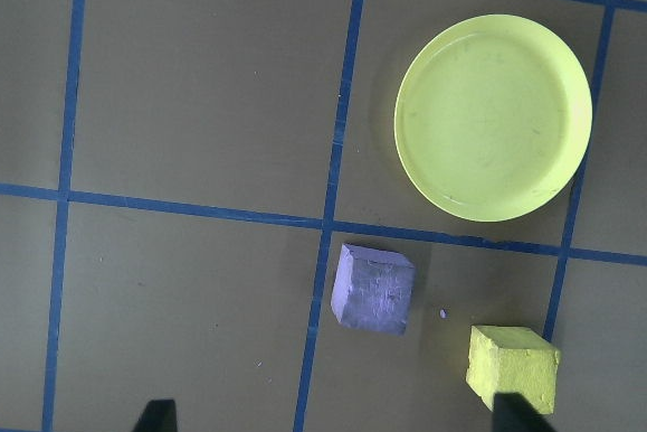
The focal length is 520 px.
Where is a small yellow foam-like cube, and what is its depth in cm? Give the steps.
Position in the image: (511, 359)
Opposite edges: (469, 364), (555, 372)
Size in pixels = √((555 - 469)² + (372 - 364)²) = 86 px
Real size ≈ 7.6 cm
Depth = focal length · real size / size in pixels = 520 · 7.6 / 86 = 46.0 cm
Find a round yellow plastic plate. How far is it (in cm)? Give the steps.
Position in the image: (494, 113)
Opposite edges: (420, 191), (566, 44)
Size in pixels = √((566 - 420)² + (191 - 44)²) = 207 px
Real size ≈ 18.5 cm
Depth = focal length · real size / size in pixels = 520 · 18.5 / 207 = 46.5 cm
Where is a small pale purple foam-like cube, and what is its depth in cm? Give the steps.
Position in the image: (374, 279)
Opposite edges: (365, 330), (378, 251)
Size in pixels = √((378 - 365)² + (330 - 251)²) = 80 px
Real size ≈ 7.0 cm
Depth = focal length · real size / size in pixels = 520 · 7.0 / 80 = 45.5 cm
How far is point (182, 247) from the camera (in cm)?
48.6
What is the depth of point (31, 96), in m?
0.458
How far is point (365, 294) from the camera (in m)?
0.444
